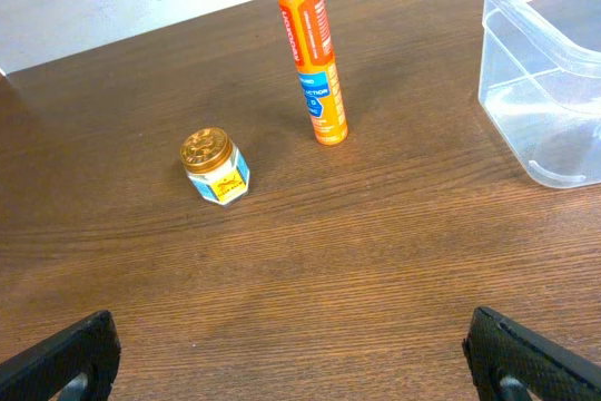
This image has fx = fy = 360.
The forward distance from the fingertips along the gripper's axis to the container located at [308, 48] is 19 cm.
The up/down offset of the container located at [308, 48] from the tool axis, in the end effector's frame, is 6 cm up.
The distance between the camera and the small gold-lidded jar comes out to 26 cm.
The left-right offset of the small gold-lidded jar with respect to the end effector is 6 cm left.
